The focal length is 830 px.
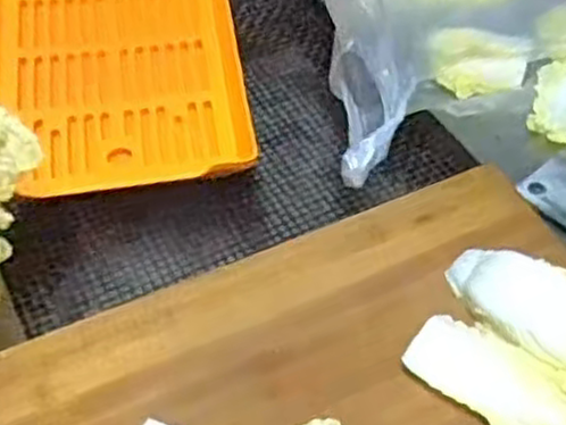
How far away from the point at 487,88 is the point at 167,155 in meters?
0.268

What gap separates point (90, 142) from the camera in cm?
70.0

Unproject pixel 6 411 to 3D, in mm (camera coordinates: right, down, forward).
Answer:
(-161, 117, 514)

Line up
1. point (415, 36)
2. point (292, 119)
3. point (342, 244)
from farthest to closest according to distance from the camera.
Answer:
point (292, 119) → point (415, 36) → point (342, 244)

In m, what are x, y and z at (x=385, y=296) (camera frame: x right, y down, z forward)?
(0.070, 0.056, 0.555)

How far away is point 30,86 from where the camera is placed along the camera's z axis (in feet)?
2.408

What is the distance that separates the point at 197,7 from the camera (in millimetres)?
778

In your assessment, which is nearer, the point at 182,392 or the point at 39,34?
the point at 182,392

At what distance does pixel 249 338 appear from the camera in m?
0.545

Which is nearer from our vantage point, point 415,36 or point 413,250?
point 413,250

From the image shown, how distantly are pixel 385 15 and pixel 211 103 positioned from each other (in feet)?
0.558

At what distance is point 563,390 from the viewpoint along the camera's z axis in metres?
0.478

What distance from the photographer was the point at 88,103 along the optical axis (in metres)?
0.725

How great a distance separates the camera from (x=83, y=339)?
0.546 meters

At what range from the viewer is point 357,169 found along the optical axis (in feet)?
1.910

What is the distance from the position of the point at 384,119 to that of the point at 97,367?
0.255 metres

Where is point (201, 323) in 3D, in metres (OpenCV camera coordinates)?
(-0.051, 0.072, 0.549)

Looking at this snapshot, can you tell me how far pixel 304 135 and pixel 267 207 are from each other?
81mm

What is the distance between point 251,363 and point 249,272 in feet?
0.205

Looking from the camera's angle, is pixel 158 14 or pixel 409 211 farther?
pixel 158 14

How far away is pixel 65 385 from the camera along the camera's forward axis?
52.7 cm

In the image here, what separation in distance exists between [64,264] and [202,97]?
0.593ft

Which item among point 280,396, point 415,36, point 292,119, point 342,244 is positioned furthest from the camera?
point 292,119
